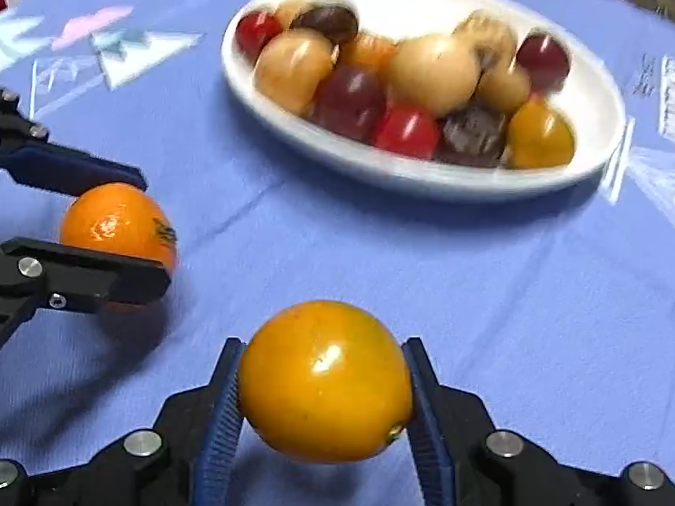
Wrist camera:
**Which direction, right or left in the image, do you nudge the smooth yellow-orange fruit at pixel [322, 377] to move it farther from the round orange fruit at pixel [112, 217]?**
right

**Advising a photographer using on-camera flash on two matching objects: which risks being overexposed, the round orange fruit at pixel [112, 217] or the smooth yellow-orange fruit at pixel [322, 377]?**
the smooth yellow-orange fruit

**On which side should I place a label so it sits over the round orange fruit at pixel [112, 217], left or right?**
left

